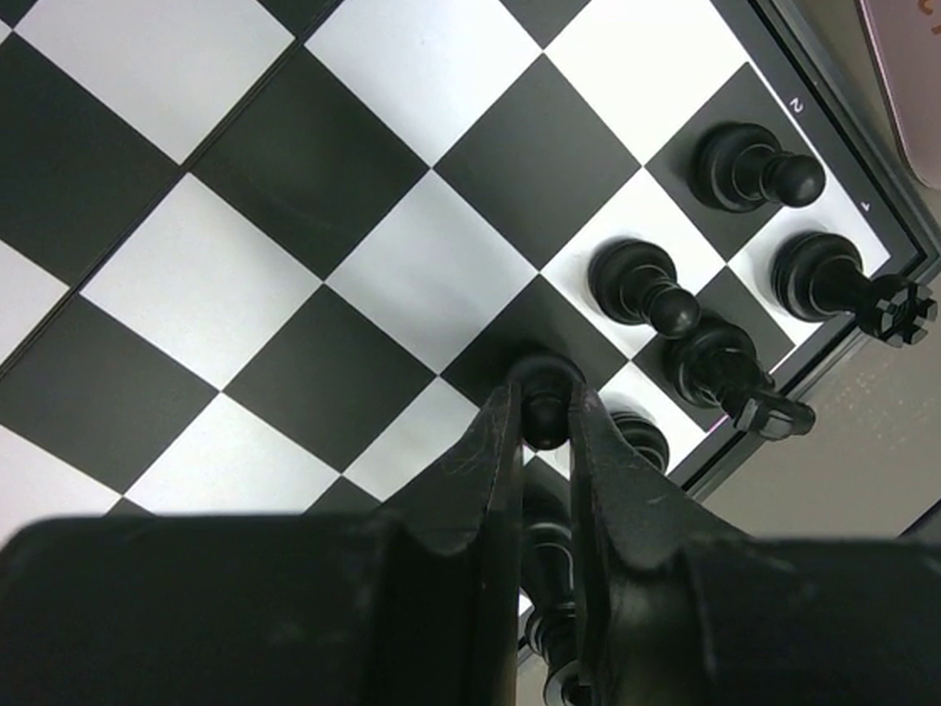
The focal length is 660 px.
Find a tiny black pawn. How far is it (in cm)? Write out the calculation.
Pixel: (637, 291)
Endpoints: (606, 314), (675, 272)
Span in the image = √((675 − 606)² + (314 − 272)²) = 81 px
Actual span ≈ 1.9 cm
Distance from the camera = focal length × actual span ÷ span in the image = 660 × 1.9 ÷ 81 = 15.5 cm
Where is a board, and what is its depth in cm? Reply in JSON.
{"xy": [320, 173], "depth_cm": 14.1}
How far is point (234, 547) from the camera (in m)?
0.034
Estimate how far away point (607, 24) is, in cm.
14.5
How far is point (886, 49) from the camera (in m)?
0.178
